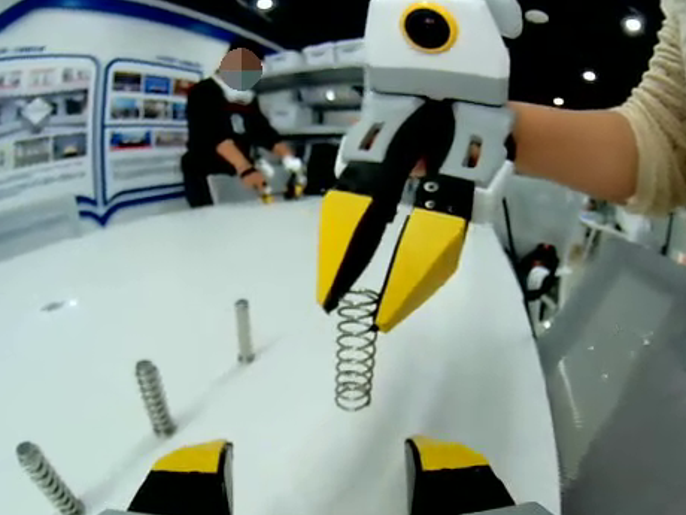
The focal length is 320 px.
* **the bare metal pin near (x=243, y=329) depth estimate:** 25.1 centimeters
* **sensor-to-spot at (x=451, y=341) distance:** 32.1 centimeters
* **sensor-to-spot at (x=339, y=256) distance:** 11.5 centimeters
* **the spot at (x=510, y=399) camera distance:** 22.6 centimeters
* **measured distance the spot at (x=451, y=341) to the bare metal pin near (x=243, y=329):** 21.5 centimeters
* **farther from lens, the spot at (x=498, y=269) or the spot at (x=185, y=90):** the spot at (x=185, y=90)
* **the spot at (x=87, y=105) depth (from camera):** 140.3 centimeters
